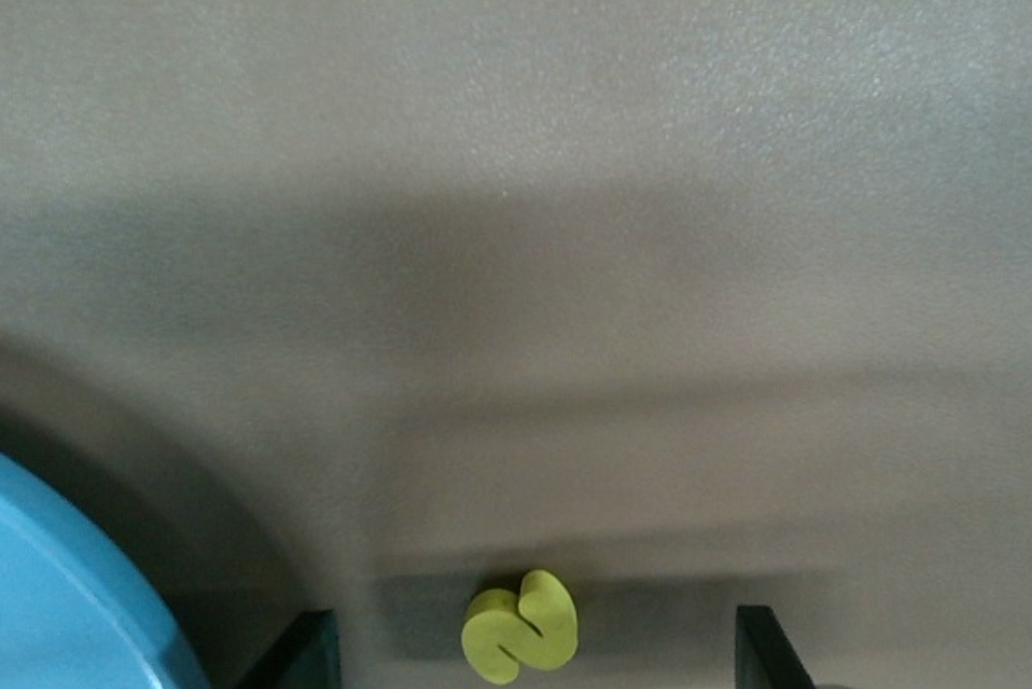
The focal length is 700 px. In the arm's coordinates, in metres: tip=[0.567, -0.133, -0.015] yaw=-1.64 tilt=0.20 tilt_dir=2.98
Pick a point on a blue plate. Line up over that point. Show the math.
Blue plate: at (73, 642)
Spot straight below the gripper: (540, 623)
Offset right in the picture ≈ -0.099 m
Offset up in the picture ≈ 0.008 m, after correcting for the viewing angle (in raw pixels, the point is below the landing spot)
Picture right, in the arm's axes = (cos(yaw), sin(yaw)) = (cos(-1.64), sin(-1.64)) = (-0.069, -0.998)
Picture up, in the arm's axes = (-sin(yaw), cos(yaw)) = (0.998, -0.069)
Move = offset right × picture right + offset up × picture up = -0.099 × (-0.069, -0.998) + 0.008 × (0.998, -0.069) = (0.015, 0.098) m
New position = tip + move = (0.567, -0.133) + (0.015, 0.098) = (0.582, -0.035) m
Length of the move = √(0.015² + 0.098²) = 0.099 m
Already lined up (within 0.02 m)? 0.099 ≥ 0.02, so no
